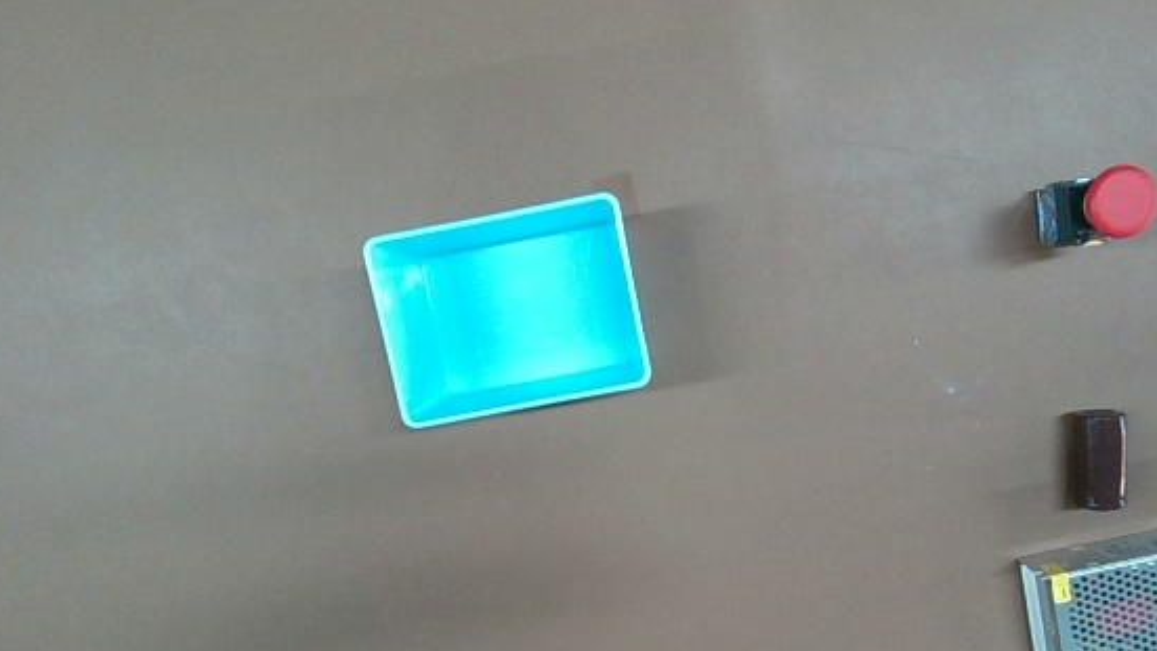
Q1. Would a 7 cm slot accommodate the red button at (1122, 200) widthwise? (yes/no)
A1. Yes

